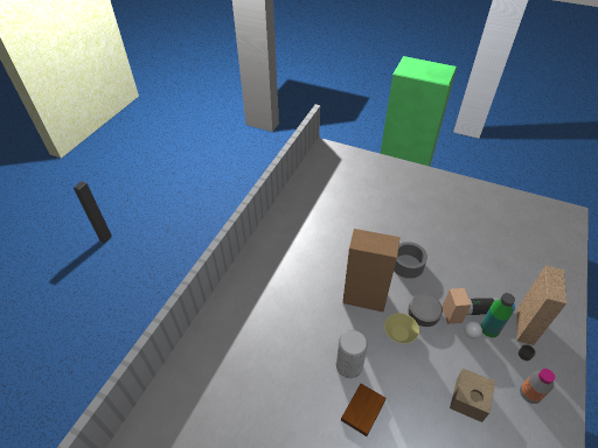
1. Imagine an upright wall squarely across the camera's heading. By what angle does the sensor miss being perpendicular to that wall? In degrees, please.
43
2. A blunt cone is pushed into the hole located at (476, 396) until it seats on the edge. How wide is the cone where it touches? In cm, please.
3
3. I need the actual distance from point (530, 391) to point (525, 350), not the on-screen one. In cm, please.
13
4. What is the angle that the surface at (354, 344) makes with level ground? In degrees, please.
0
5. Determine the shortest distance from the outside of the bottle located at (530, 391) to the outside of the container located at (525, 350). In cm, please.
6
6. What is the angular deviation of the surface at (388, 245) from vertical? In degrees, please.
90
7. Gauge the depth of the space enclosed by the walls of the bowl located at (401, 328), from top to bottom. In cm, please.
3
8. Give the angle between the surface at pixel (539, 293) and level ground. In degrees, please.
90
